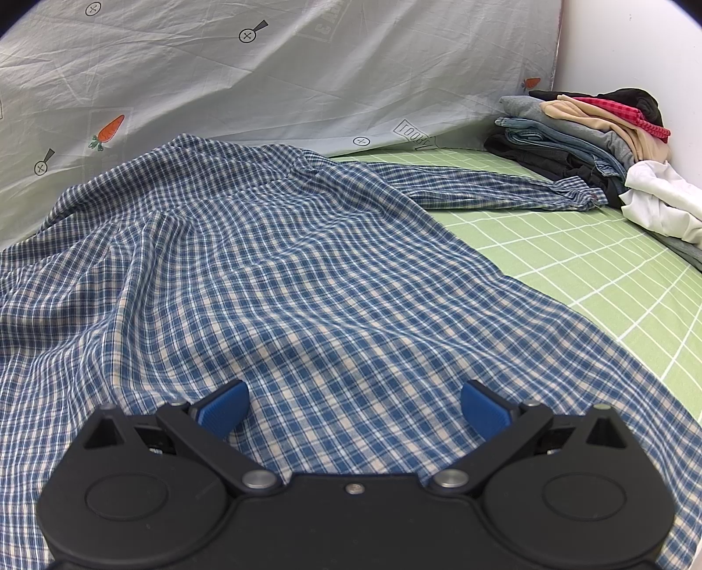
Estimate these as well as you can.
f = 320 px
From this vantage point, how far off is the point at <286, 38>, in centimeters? Looks like 39.6 centimeters.
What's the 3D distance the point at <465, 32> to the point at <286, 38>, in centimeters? Roughly 34.4 centimeters.
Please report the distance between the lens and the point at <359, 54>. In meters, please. Maybe 0.451 meters.
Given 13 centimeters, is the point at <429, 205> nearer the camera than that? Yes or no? no
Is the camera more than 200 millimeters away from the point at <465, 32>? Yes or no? yes
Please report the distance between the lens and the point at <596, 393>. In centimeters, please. That's 13.2 centimeters.
